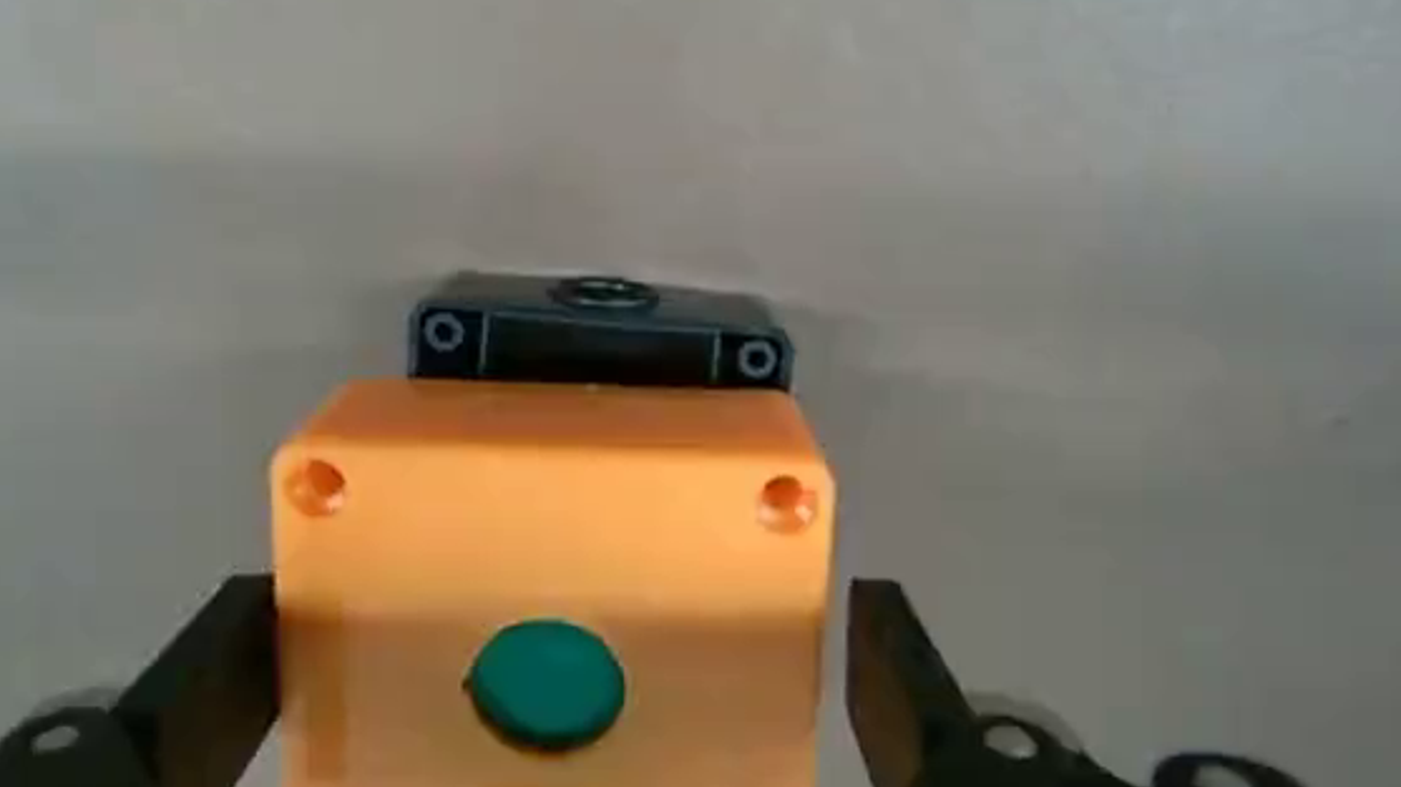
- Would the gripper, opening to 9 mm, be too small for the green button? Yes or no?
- yes
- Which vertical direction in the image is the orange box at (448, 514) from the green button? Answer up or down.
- up
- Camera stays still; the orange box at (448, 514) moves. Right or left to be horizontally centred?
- right
